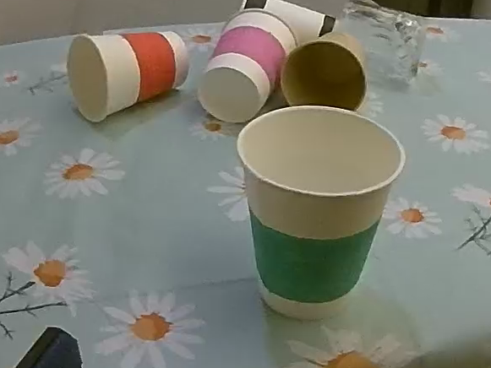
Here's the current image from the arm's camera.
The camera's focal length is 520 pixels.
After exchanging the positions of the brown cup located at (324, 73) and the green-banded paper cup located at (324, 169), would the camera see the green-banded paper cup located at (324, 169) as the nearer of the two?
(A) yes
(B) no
(B)
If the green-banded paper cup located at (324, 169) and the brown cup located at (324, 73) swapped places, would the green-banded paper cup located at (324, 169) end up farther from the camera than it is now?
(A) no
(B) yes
(B)
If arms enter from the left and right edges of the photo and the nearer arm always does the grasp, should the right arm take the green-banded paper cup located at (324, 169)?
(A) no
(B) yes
(B)
